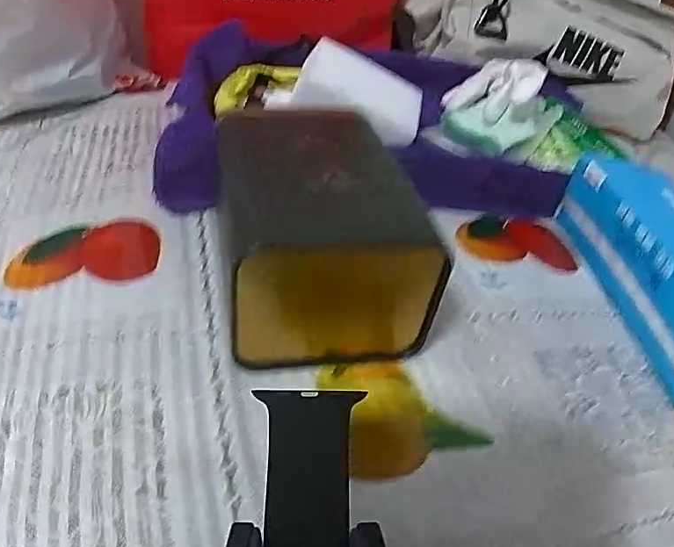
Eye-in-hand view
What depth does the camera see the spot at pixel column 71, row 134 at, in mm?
358 mm

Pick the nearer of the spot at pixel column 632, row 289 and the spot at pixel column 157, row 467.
the spot at pixel column 157, row 467

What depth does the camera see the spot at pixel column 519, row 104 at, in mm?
361 mm

